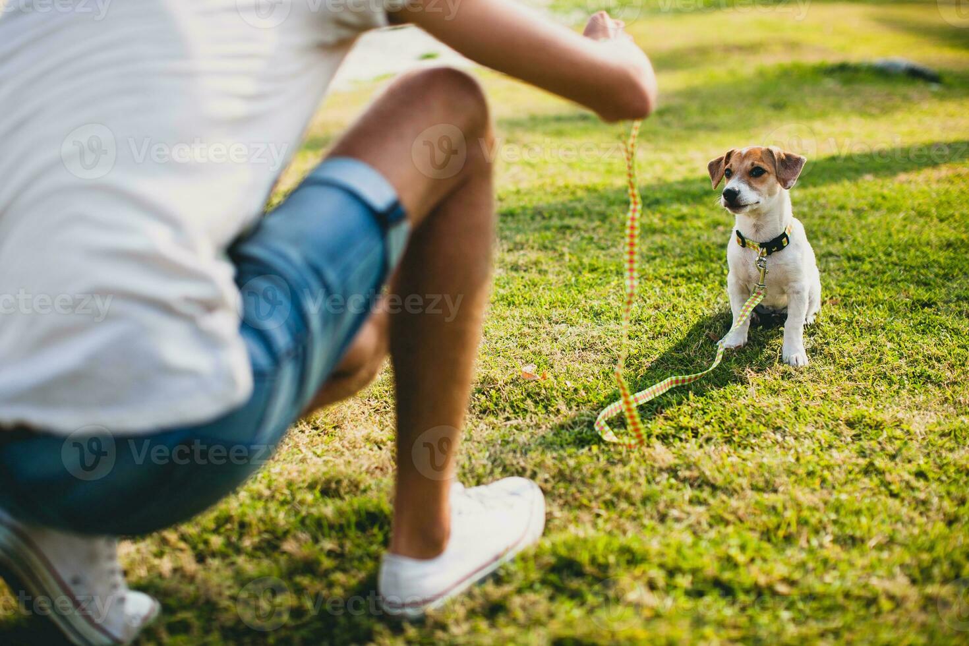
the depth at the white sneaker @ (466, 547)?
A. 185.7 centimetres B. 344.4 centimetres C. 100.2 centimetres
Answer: C
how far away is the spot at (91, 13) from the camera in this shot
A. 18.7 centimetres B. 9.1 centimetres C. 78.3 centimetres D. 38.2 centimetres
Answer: C
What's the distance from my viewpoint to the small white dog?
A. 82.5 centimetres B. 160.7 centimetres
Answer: B
